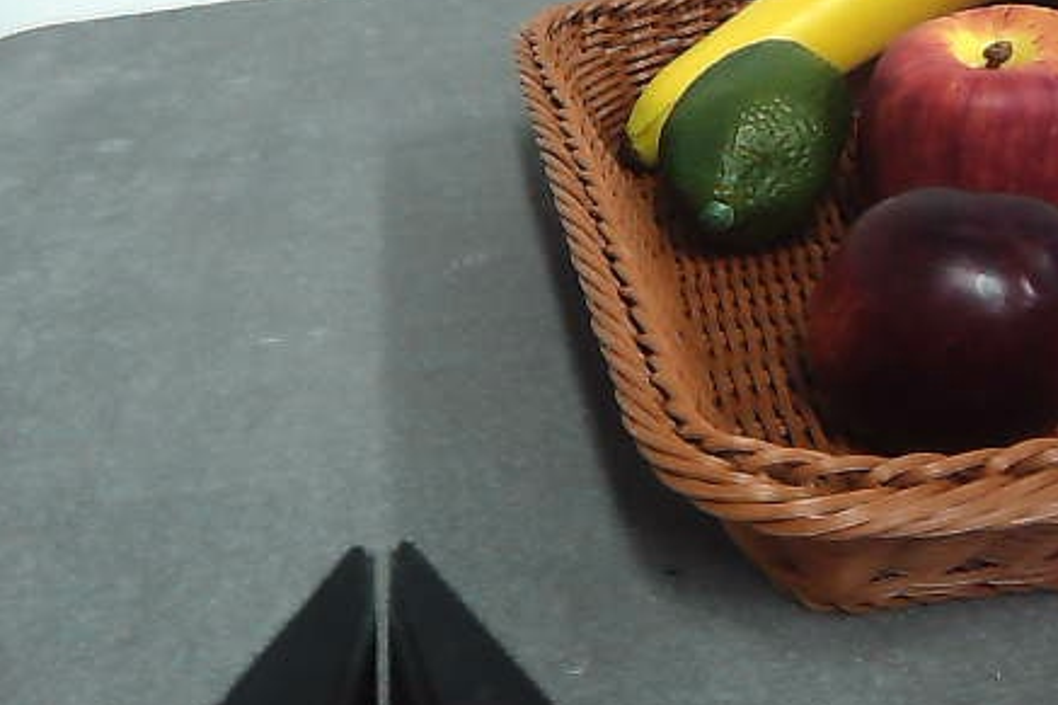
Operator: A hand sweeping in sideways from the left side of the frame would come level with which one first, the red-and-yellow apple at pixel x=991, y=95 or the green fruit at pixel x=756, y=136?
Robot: the green fruit
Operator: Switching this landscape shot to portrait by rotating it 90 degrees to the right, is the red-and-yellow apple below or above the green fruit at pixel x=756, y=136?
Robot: below
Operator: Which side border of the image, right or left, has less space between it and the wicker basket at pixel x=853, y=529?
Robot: right
